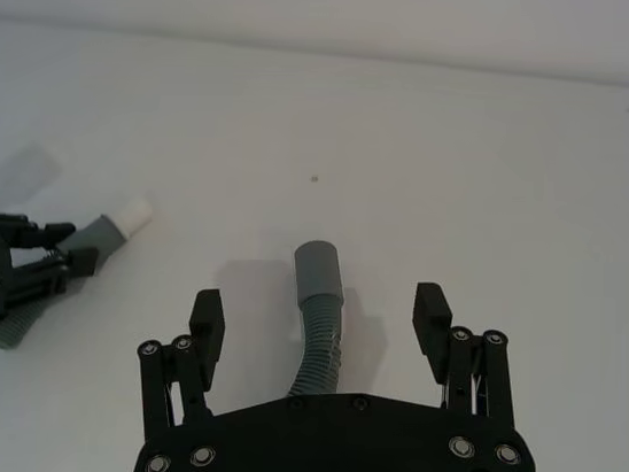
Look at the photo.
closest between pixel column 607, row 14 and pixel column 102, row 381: pixel column 102, row 381
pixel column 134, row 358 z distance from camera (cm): 26.3
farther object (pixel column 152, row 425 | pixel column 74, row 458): pixel column 74, row 458
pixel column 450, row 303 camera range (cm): 26.4
